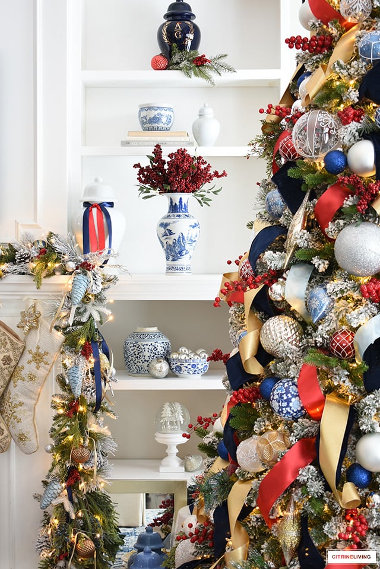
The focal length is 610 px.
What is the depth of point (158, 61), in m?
2.508
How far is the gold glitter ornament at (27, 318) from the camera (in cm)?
227.0
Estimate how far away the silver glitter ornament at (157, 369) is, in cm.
240.4
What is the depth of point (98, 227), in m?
2.322
